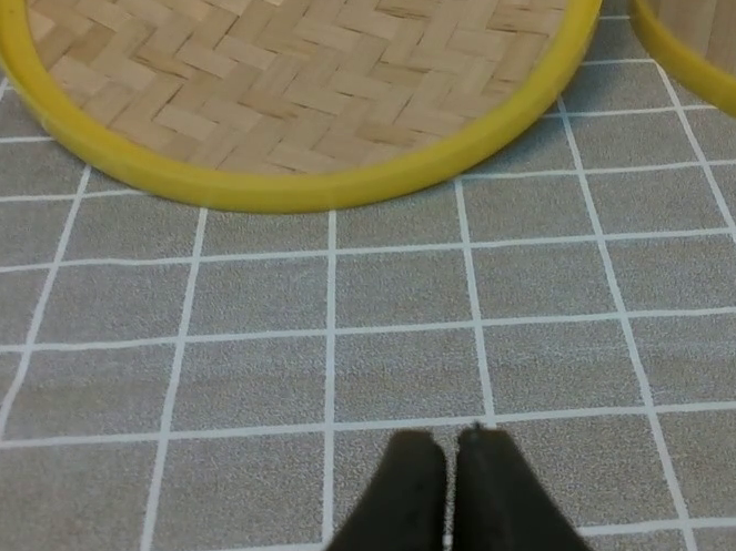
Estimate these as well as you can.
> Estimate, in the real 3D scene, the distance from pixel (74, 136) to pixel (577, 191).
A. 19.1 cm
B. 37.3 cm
A.
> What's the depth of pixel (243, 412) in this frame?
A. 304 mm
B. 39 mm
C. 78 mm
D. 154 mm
A.
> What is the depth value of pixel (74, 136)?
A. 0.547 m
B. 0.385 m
B.
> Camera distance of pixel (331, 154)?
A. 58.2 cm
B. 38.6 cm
B.
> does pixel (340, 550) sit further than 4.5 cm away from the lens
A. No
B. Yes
B.
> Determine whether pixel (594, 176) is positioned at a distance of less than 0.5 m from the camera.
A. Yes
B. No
A.
